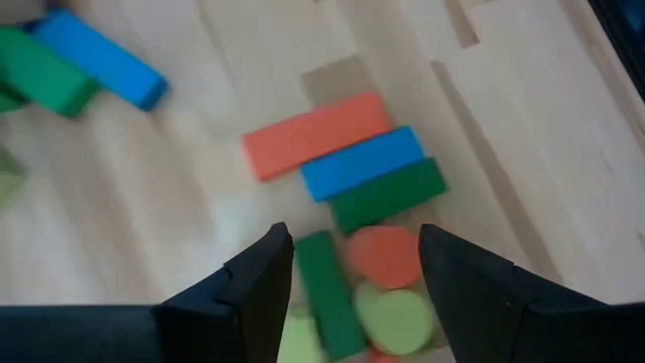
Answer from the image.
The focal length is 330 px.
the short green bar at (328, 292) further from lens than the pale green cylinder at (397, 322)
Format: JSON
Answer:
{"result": true}
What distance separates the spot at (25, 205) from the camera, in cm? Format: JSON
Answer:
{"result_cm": 19.7}
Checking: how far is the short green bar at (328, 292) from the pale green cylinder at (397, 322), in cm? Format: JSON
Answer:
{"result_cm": 5.3}
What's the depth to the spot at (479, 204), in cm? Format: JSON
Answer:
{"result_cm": 22.3}
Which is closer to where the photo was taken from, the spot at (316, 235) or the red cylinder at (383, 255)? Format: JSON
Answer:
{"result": "red cylinder at (383, 255)"}
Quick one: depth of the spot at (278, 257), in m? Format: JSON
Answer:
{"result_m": 0.082}
